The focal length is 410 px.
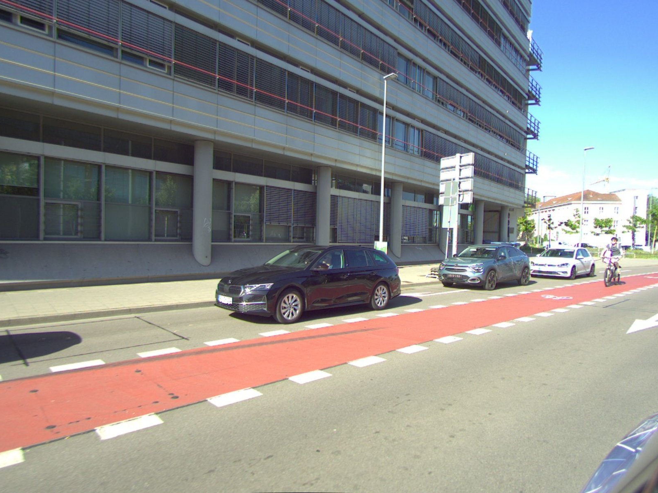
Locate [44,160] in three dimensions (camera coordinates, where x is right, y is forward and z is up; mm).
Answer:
(-7364, 10080, 2129)

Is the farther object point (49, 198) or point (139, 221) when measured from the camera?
point (139, 221)

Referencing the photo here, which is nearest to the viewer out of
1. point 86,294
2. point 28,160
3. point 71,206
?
point 86,294

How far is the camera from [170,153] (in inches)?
504

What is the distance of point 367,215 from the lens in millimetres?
20855

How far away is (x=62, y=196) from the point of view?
1071 centimetres

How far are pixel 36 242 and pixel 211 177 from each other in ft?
17.2

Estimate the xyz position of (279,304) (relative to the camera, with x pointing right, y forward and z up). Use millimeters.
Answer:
(-909, 7391, -1018)

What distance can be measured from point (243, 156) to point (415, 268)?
966cm

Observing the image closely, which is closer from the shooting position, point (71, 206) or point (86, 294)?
point (86, 294)

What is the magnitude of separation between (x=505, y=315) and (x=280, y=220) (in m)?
9.71

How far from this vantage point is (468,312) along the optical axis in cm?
928

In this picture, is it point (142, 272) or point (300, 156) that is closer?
point (142, 272)

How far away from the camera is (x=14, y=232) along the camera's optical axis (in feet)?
32.0

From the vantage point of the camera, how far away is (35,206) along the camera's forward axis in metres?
10.1

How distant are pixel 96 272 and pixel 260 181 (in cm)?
679

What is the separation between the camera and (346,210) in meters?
19.5

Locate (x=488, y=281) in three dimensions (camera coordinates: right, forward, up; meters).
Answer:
(5.24, 13.87, -1.11)

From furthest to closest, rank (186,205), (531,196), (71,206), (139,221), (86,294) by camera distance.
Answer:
(531,196) → (186,205) → (139,221) → (71,206) → (86,294)

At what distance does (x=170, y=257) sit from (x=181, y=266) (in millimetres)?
434

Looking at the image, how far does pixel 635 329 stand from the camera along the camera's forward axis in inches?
305

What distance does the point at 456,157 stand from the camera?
1935 centimetres

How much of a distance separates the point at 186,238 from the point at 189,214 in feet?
2.54
